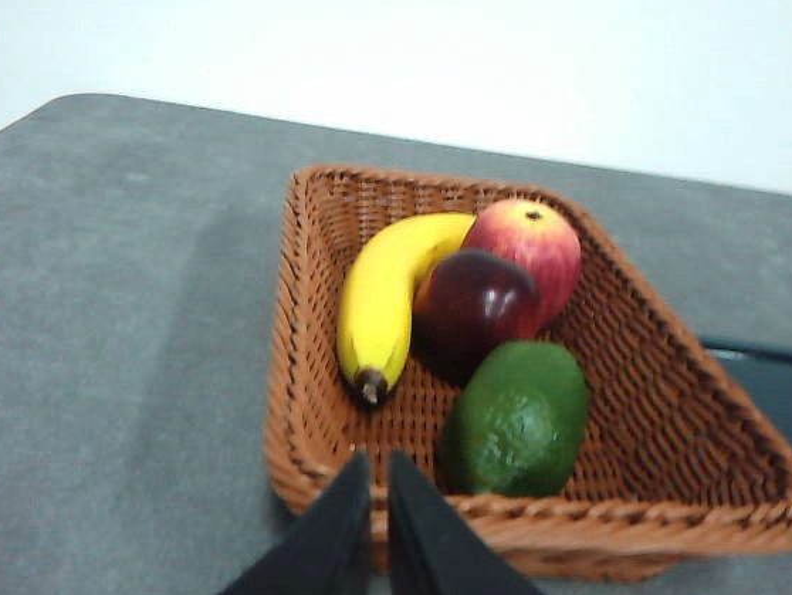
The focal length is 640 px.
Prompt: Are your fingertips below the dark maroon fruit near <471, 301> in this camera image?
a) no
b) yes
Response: b

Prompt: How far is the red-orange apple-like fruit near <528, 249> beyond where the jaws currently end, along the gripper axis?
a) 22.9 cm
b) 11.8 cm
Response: a

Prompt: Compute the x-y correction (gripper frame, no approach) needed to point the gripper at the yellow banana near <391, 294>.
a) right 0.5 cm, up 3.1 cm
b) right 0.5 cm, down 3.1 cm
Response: b

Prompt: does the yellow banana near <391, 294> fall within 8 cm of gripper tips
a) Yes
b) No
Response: b

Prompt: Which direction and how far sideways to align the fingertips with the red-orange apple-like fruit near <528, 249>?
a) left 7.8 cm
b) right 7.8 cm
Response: b

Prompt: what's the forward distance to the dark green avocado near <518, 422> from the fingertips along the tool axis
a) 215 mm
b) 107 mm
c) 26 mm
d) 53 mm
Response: b

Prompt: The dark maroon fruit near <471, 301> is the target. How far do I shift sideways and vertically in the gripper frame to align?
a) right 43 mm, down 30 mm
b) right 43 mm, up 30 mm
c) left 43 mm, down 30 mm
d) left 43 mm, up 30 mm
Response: a

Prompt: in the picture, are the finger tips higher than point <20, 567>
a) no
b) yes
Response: b

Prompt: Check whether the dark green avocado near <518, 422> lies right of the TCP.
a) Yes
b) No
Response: a

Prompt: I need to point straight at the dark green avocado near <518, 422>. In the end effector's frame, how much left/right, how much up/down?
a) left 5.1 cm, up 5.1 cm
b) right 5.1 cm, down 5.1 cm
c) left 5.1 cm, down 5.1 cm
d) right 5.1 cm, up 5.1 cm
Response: b

